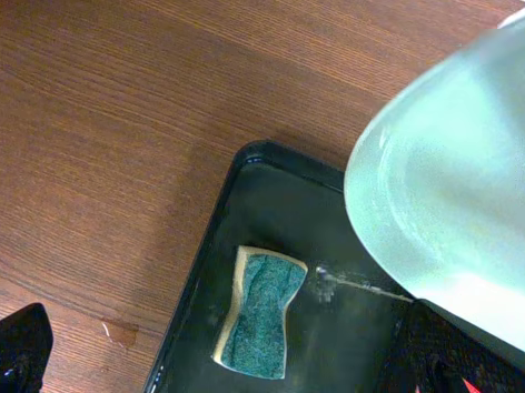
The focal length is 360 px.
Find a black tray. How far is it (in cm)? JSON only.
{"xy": [280, 213], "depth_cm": 31.3}
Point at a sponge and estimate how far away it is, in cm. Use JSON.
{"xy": [268, 276], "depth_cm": 27.8}
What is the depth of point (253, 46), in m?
0.335
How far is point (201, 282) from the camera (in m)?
0.301
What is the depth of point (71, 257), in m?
0.300
